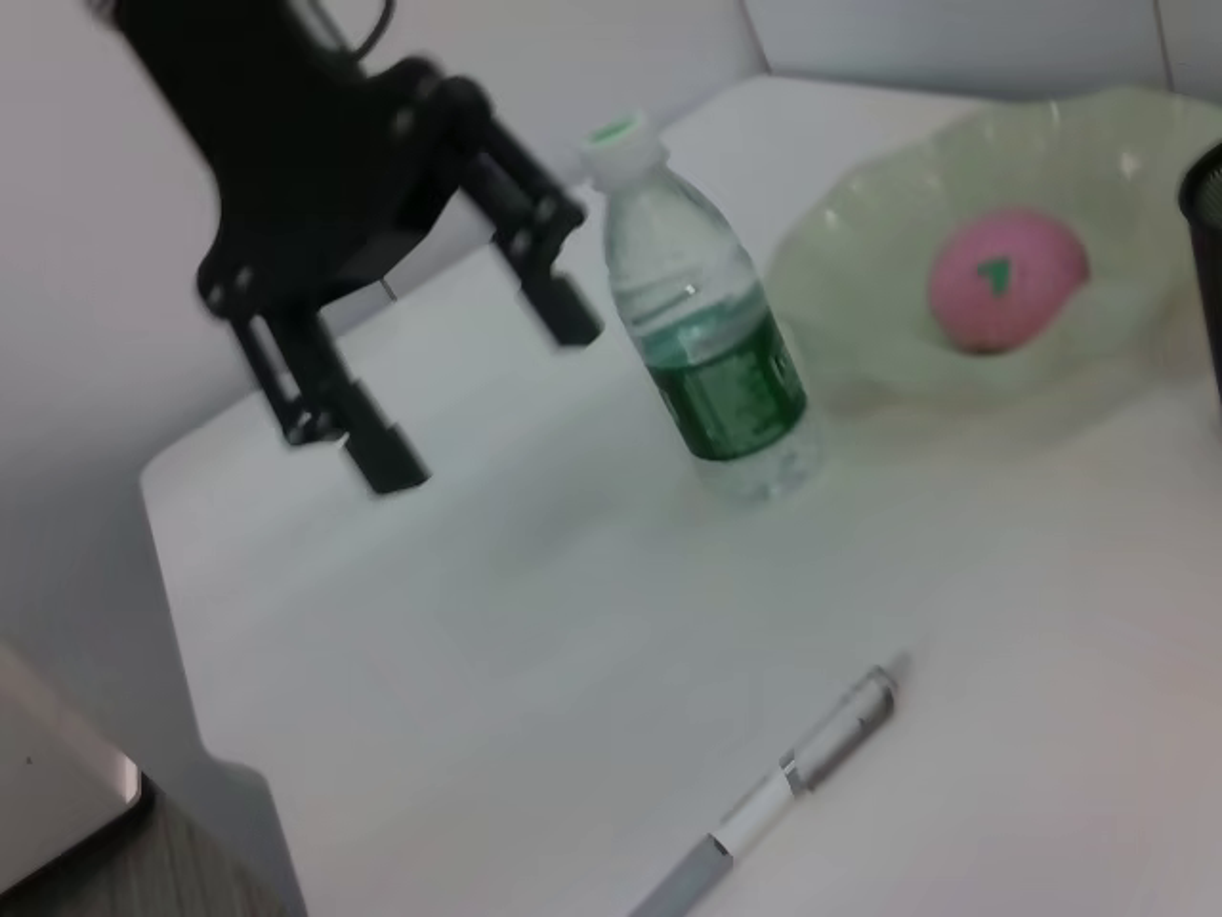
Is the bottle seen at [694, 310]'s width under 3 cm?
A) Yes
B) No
B)
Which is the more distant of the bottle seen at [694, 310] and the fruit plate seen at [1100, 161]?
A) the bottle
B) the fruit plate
B)
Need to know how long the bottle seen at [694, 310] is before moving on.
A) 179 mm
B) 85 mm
A)
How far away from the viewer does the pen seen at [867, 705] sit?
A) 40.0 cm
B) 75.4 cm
A)
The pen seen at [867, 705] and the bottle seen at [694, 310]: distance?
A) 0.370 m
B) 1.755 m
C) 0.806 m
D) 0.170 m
D)
